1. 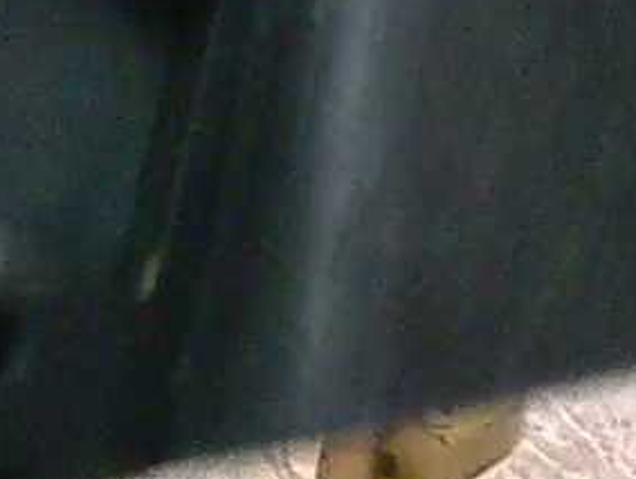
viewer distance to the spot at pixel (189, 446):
4 cm
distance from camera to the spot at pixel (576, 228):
5 cm
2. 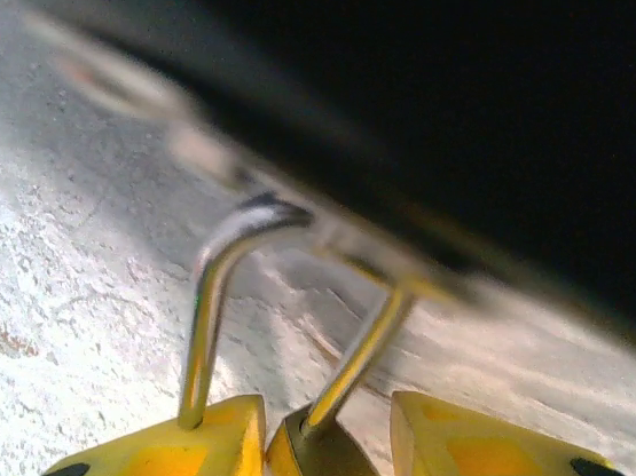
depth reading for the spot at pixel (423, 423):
7 cm
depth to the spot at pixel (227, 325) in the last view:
10 cm
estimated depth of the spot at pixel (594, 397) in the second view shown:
9 cm
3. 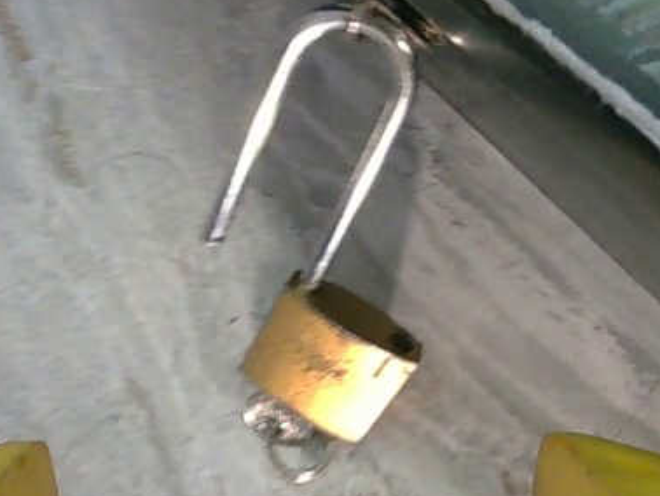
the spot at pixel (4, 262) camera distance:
20 cm
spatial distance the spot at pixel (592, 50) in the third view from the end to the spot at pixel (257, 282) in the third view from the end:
3 cm
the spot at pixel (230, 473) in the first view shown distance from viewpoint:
13 cm
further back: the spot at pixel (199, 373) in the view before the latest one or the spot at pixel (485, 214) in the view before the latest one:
the spot at pixel (199, 373) in the view before the latest one
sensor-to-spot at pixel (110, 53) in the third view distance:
20 cm
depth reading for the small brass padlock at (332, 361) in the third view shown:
13 cm
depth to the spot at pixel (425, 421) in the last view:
15 cm
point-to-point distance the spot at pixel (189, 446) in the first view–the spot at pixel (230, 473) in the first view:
10 cm
